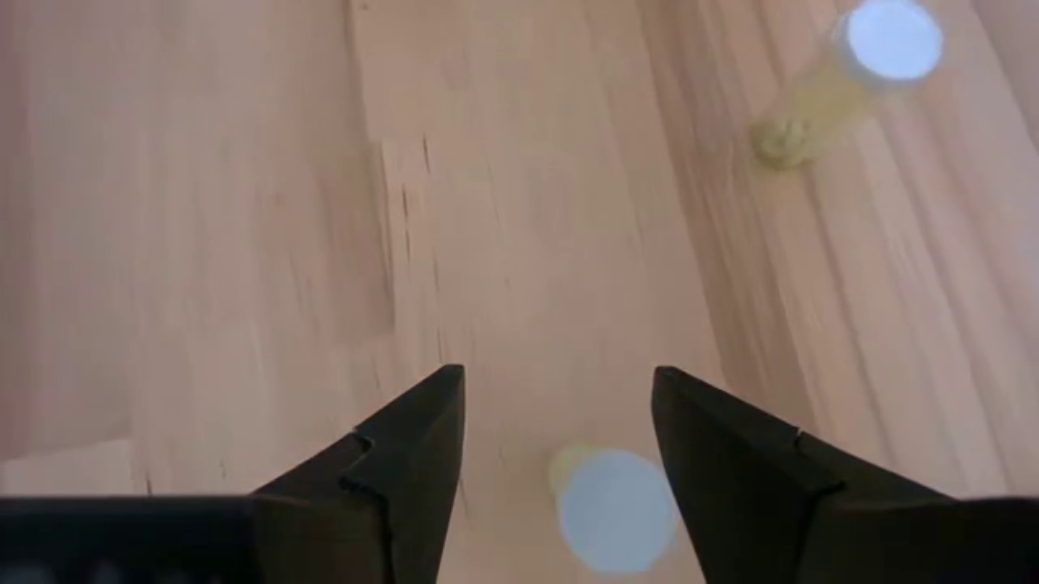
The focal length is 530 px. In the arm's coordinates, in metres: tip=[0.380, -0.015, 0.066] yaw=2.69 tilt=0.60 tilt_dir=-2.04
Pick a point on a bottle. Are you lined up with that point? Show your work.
Bottle: at (879, 57)
Where the gripper would land, going straight down: (543, 398)
Offset right in the image ≈ 0.090 m
Offset up in the image ≈ 0.090 m
Image right, in the arm's axes = (cos(yaw), sin(yaw)) = (cos(2.69), sin(2.69)) = (-0.900, 0.436)
Image up, in the arm's axes = (-sin(yaw), cos(yaw)) = (-0.436, -0.900)
Move = offset right * image right + offset up * image up = 0.090 * (-0.900, 0.436) + 0.090 * (-0.436, -0.900) = (-0.120, -0.042) m
Goal = tip + move = (0.380, -0.015) + (-0.120, -0.042) = (0.260, -0.057) m
Distance to move = sqrt((-0.120)^2 + (-0.042)^2) = 0.127 m
Lined up (within 0.02 m)? 0.127 >= 0.02, so no
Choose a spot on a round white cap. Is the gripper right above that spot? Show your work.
Round white cap: at (614, 503)
Where the gripper would land, going straight down: (543, 398)
Offset right in the image ≈ 0.013 m
Offset up in the image ≈ -0.026 m
Image right, in the arm's axes = (cos(yaw), sin(yaw)) = (cos(2.69), sin(2.69)) = (-0.900, 0.436)
Image up, in the arm's axes = (-sin(yaw), cos(yaw)) = (-0.436, -0.900)
Move = offset right * image right + offset up * image up = 0.013 * (-0.900, 0.436) + (-0.026) * (-0.436, -0.900) = (0.000, 0.029) m
Goal = tip + move = (0.380, -0.015) + (0.000, 0.029) = (0.380, 0.014) m
Distance to move = sqrt(0.000^2 + 0.029^2) = 0.029 m
Lined up (within 0.02 m)? 0.029 >= 0.02, so no
